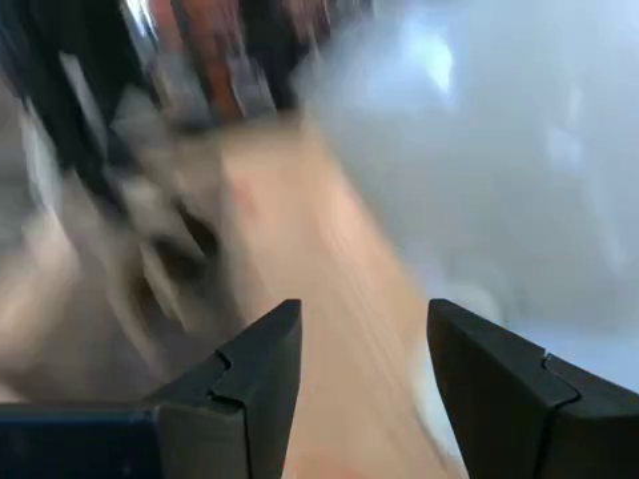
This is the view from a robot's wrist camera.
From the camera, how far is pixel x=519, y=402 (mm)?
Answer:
Its depth is about 65 millimeters.
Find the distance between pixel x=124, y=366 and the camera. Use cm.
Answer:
It's 32.3 centimeters away.
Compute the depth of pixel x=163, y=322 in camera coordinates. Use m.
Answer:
Roughly 0.361 meters from the viewpoint.
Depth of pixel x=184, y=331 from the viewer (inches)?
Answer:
Maybe 13.5 inches.
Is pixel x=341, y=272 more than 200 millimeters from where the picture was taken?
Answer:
Yes.
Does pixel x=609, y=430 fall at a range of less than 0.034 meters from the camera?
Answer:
No.
